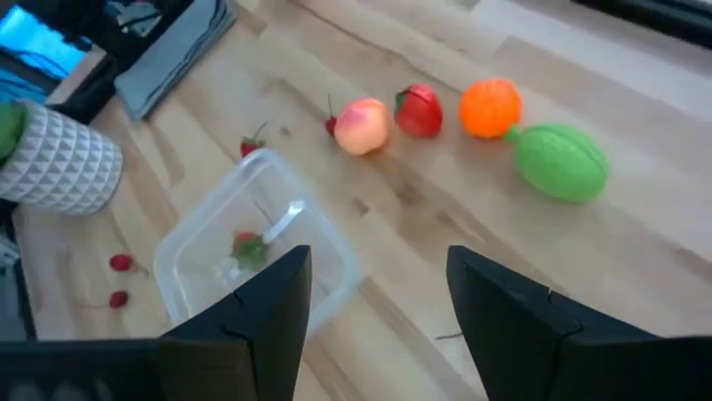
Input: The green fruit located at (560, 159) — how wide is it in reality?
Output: 5.0 cm
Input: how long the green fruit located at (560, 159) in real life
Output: 8.0 cm
